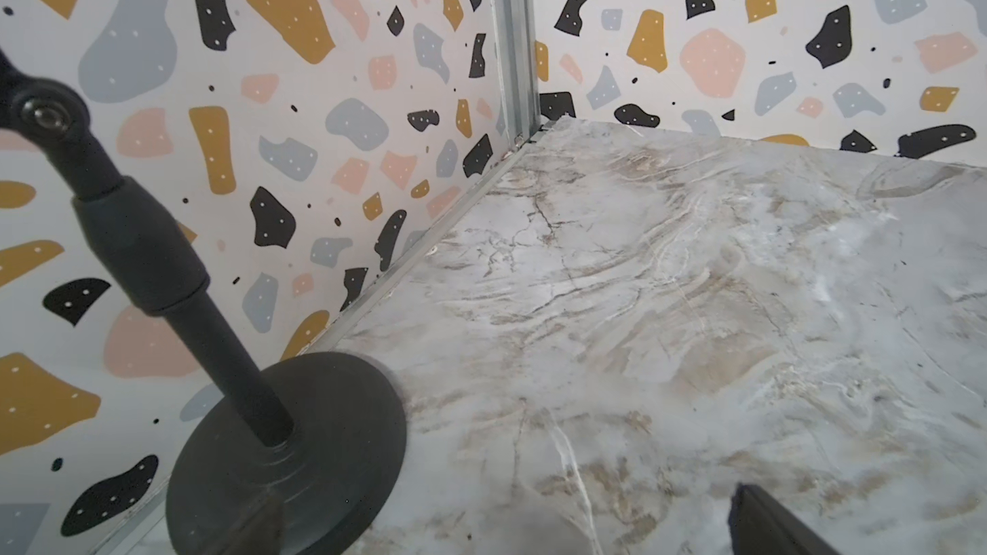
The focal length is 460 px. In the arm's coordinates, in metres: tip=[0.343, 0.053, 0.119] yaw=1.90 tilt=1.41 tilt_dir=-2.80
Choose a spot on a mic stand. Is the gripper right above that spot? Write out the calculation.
Mic stand: pixel (283, 467)
Going straight down, the gripper lands: below the image
Gap right in the image ~ -0.115 m
Gap up in the image ~ 0.072 m
Image right, in the arm's axes = (cos(yaw), sin(yaw)) = (cos(1.90), sin(1.90)) = (-0.323, 0.946)
Image up, in the arm's axes = (-sin(yaw), cos(yaw)) = (-0.946, -0.323)
Move = gap right * image right + gap up * image up = -0.115 * (-0.323, 0.946) + 0.072 * (-0.946, -0.323) = (-0.031, -0.132) m
New position = tip + move = (0.343, 0.053) + (-0.031, -0.132) = (0.312, -0.079) m
Distance to move = sqrt((-0.031)**2 + (-0.132)**2) = 0.136 m
Lined up (within 0.02 m)? 0.136 >= 0.02, so no
